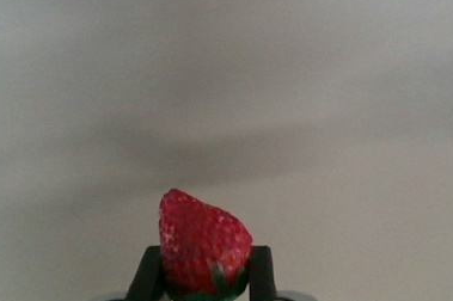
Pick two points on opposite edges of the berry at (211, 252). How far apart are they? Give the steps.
Actual span ≈ 2.8 cm
Edges: (160, 252), (251, 252)
Span in pixels = 251 - 160 = 91 px
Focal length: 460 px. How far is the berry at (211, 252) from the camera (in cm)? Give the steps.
Depth = focal length * actual span / span in pixels = 460 * 2.8 / 91 = 14.2 cm
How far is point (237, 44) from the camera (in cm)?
22.7
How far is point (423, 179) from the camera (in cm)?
25.4
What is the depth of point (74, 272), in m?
0.298
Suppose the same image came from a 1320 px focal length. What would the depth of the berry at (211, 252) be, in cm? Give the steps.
Depth = focal length * actual span / span in pixels = 1320 * 2.8 / 91 = 40.6 cm
